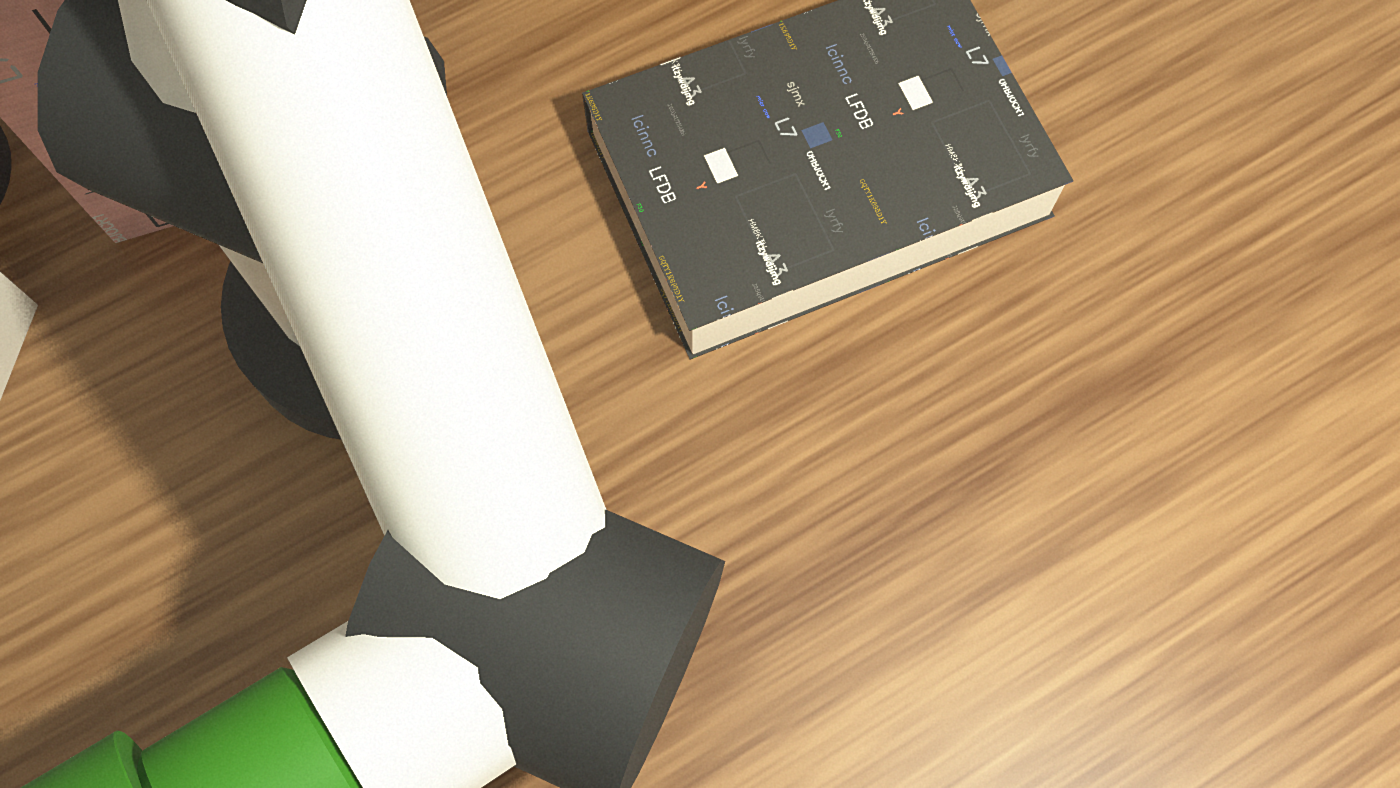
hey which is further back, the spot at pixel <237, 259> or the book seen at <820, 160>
The book seen at <820, 160>

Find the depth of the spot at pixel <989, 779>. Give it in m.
Approx. 0.538m

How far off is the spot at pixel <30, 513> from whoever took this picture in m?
Approx. 0.572m

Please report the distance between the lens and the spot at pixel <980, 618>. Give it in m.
Approx. 0.559m

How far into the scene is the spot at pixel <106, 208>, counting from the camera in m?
Approx. 0.586m

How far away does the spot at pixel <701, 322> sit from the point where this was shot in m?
Approx. 0.565m

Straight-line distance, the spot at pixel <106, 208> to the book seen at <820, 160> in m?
Approx. 0.304m

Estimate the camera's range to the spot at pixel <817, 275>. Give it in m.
Approx. 0.572m

